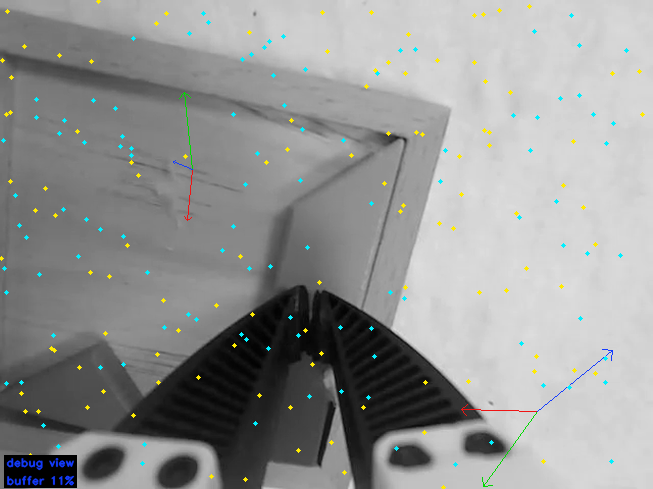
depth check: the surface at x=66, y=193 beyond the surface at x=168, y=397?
yes

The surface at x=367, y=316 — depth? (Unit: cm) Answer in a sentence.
The estimated depth of the surface at x=367, y=316 from the camera is 10.9 centimetres.

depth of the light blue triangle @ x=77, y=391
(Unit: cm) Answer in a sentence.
The camera is separated from the light blue triangle @ x=77, y=391 by 12.3 centimetres.

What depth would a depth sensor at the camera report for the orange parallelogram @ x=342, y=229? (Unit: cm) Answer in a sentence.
Along the camera's viewing axis, the orange parallelogram @ x=342, y=229 is 11.6 centimetres out.

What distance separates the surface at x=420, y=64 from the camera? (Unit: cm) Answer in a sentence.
From the lens, the surface at x=420, y=64 is about 11.4 centimetres away.

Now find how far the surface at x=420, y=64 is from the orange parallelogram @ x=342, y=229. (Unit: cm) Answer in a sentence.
The distance separating the orange parallelogram @ x=342, y=229 and the surface at x=420, y=64 is roughly 4.5 centimetres.

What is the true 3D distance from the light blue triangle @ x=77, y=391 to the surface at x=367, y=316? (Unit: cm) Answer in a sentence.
The distance of the light blue triangle @ x=77, y=391 from the surface at x=367, y=316 is about 8.1 centimetres.

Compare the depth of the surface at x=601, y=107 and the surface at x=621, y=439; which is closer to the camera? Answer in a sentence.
Of the surface at x=601, y=107 and the surface at x=621, y=439, the lower depth value goes to the surface at x=601, y=107.

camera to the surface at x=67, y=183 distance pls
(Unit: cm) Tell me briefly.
The depth of the surface at x=67, y=183 is 11.6 centimetres.

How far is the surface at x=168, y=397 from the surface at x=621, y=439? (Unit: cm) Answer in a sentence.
The distance of the surface at x=168, y=397 from the surface at x=621, y=439 is about 14.0 centimetres.

